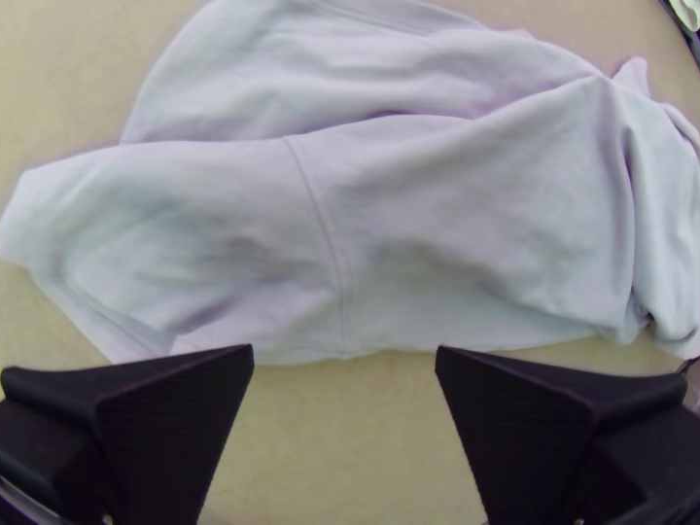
**Along the viewing direction, how far away is the spot at (419, 513), in centimeters? Use a full sentence.**
The z-distance from the camera to the spot at (419, 513) is 21.5 cm.

**Depth to the spot at (442, 443), please. Give it in centimeters. Use a full sentence.**
The spot at (442, 443) is at a depth of 20.3 cm.

**What is the direct line distance between the spot at (372, 310) and the spot at (282, 456), in centimeters? Use a full sentence.**
The distance from the spot at (372, 310) to the spot at (282, 456) is 11.3 cm.

**is the spot at (172, 157) nearer to camera compared to the spot at (434, 418)
Yes or no?**
yes

**which is nearer, the spot at (372, 310) or the spot at (137, 201)
Use a full sentence.**
The spot at (372, 310) and the spot at (137, 201) differ in depth, and the closer of them is the spot at (137, 201).

**Need depth of the spot at (282, 456) from the camera. Give it in centimeters. Use a full sentence.**
The spot at (282, 456) sits 17.9 cm from the camera.

**How far do you reckon the spot at (137, 201) is from the spot at (442, 443), in centimeters? Use a full sentence.**
The segment joining the spot at (137, 201) and the spot at (442, 443) has a length of 23.2 cm.

